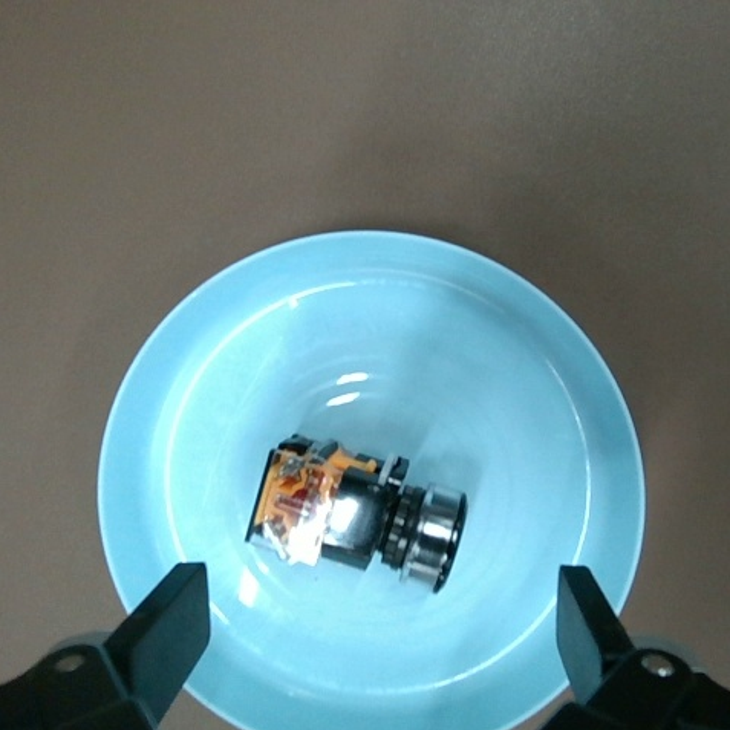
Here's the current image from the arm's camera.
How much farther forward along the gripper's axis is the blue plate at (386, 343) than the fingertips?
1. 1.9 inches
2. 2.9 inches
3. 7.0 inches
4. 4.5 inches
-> 1
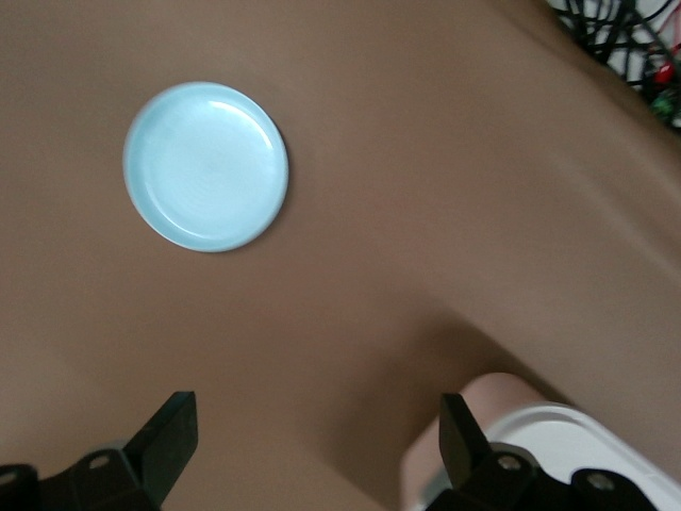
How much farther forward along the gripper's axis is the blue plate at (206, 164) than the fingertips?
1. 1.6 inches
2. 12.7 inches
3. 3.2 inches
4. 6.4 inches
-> 2
